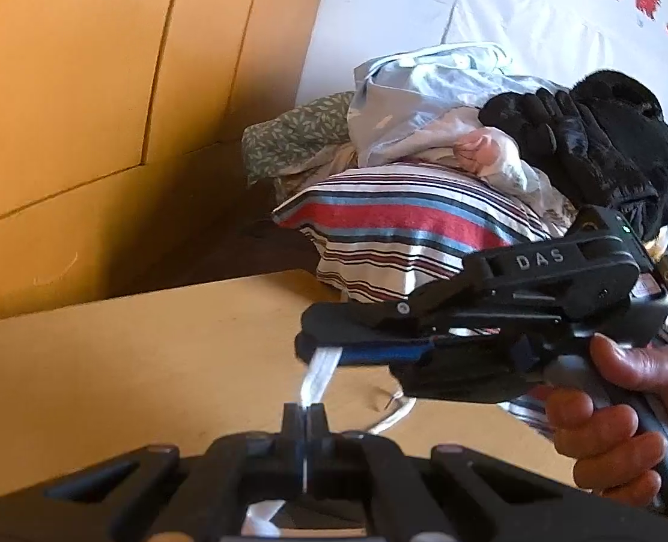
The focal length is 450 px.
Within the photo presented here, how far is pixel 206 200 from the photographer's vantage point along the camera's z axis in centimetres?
121.1

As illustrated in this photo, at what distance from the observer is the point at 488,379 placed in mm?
183

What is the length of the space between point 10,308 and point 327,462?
0.619 metres

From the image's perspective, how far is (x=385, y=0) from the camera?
1.722 metres

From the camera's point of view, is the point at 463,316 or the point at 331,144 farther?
the point at 331,144

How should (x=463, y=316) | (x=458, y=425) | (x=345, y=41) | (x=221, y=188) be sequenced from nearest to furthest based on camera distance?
(x=463, y=316) < (x=458, y=425) < (x=221, y=188) < (x=345, y=41)

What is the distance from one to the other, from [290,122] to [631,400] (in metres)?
0.988

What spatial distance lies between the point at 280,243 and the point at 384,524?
4.113 feet

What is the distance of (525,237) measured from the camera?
56.5 cm

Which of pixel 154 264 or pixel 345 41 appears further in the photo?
pixel 345 41

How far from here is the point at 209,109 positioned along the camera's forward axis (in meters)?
1.039

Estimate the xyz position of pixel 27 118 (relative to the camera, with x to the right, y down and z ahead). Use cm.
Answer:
(-38.5, -20.5, 45.2)

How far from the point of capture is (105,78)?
58.9 cm

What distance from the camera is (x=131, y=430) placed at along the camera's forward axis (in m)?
0.328

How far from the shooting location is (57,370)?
0.357 metres

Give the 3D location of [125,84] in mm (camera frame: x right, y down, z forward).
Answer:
(-342, -321, 650)

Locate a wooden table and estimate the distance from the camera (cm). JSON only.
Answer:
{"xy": [63, 393], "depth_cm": 33.5}

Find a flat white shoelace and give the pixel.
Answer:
[319,378]

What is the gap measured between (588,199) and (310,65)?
63.31 inches
